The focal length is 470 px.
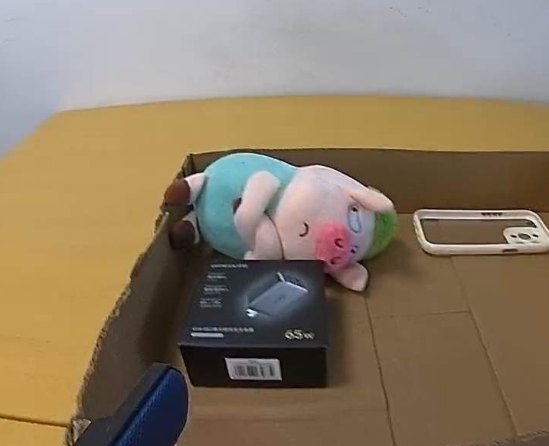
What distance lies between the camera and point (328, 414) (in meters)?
0.305

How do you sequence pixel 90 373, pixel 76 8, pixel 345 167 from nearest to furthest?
pixel 90 373 < pixel 345 167 < pixel 76 8

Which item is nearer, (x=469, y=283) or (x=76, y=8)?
(x=469, y=283)

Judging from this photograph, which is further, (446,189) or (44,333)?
(446,189)

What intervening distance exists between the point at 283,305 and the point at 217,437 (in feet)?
0.346

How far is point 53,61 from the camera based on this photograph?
930 millimetres

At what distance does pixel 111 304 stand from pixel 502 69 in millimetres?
936

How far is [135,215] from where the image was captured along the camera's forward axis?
570 mm

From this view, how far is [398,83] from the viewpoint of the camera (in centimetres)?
96.6

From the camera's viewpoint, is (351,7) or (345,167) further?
(351,7)

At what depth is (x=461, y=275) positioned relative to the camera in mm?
423

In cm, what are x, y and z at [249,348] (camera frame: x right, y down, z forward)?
(-1.8, 8.2, 30.4)

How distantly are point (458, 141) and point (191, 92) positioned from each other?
1.867 feet

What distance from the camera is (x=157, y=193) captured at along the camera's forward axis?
24.13 inches

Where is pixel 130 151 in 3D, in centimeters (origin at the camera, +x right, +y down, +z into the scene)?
(-24.3, -11.6, 75.3)

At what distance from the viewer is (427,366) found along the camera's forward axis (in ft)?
1.096

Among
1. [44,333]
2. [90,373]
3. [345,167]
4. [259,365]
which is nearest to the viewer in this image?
[90,373]

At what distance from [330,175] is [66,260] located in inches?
12.21

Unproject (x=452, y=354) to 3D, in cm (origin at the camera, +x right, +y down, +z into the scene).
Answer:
(13.7, 10.5, 34.1)

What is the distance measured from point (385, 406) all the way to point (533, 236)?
0.918 feet

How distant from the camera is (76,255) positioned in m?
0.502

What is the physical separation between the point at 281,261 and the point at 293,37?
0.677 m

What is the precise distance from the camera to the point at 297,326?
318mm
